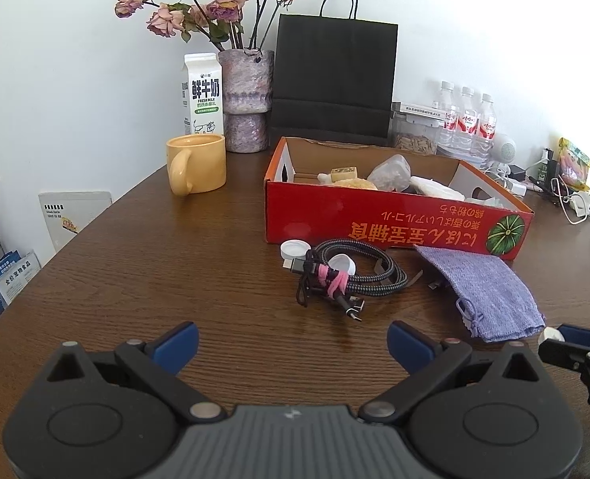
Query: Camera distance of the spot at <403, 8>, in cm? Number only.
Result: 52.9
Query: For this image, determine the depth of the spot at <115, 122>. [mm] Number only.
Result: 721
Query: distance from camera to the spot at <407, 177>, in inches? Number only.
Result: 15.9
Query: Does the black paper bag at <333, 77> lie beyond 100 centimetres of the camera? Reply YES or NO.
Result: NO.
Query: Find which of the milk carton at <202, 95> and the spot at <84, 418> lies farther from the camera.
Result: milk carton at <202, 95>
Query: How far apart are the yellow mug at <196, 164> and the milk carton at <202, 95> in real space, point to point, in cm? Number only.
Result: 22.4
